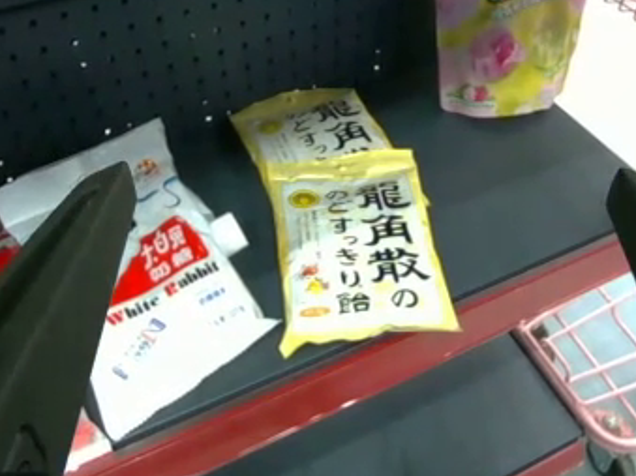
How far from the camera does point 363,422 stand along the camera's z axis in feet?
2.776

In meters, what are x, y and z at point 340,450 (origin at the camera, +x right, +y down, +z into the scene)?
(0.030, 0.280, 0.823)

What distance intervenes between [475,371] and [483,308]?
423 mm

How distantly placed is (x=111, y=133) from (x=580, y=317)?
0.873 metres

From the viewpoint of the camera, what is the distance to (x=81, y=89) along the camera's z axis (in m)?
0.554

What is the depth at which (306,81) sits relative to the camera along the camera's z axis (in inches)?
25.64

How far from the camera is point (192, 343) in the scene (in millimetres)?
450

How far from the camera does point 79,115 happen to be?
0.573 meters

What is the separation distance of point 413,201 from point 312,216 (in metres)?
0.089

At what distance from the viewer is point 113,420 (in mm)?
430

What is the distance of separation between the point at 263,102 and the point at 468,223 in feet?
0.818

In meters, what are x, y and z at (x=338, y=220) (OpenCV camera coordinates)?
(0.018, -0.015, 0.516)

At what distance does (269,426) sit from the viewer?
46.5 centimetres

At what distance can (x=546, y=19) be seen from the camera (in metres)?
0.593

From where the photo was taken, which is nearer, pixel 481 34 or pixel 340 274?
pixel 340 274

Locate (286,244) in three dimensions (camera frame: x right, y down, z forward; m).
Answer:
(-0.026, 0.005, 0.507)

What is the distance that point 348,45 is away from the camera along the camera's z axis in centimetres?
64.2

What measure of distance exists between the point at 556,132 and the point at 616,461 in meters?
0.510

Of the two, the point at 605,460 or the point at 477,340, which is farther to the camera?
the point at 605,460

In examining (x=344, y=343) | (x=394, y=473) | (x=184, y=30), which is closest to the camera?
(x=344, y=343)

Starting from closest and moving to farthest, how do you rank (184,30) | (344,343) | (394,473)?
(344,343), (184,30), (394,473)

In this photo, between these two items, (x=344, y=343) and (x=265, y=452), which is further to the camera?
(x=265, y=452)

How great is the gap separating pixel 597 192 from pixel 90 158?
1.484 feet
